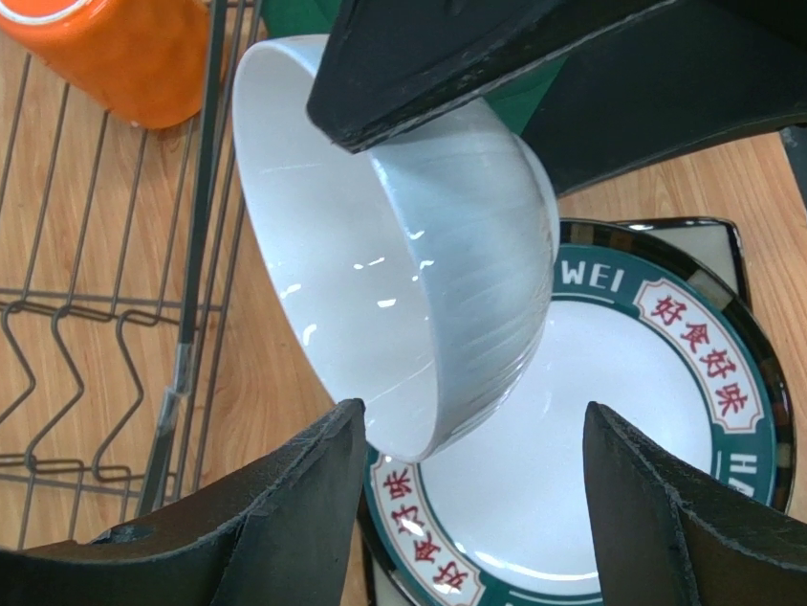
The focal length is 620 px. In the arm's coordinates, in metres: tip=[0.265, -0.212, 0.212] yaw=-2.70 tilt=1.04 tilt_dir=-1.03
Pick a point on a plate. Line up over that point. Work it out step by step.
Plate: at (698, 356)
Spot straight below the gripper: (476, 424)
Gap right in the image ≈ 0.083 m
Gap up in the image ≈ 0.039 m
Image right, in the arm's axes = (cos(yaw), sin(yaw)) = (cos(-2.70), sin(-2.70)) = (-0.904, -0.427)
Image up, in the arm's axes = (-sin(yaw), cos(yaw)) = (0.427, -0.904)
Move = gap right × image right + gap up × image up = 0.083 × (-0.904, -0.427) + 0.039 × (0.427, -0.904) = (-0.058, -0.071) m
Goal = tip + move = (0.265, -0.212) + (-0.058, -0.071) = (0.207, -0.283) m
Length of the move = √((-0.058)² + (-0.071)²) = 0.092 m
Lined up already (within 0.02 m)? 0.092 ≥ 0.02, so no
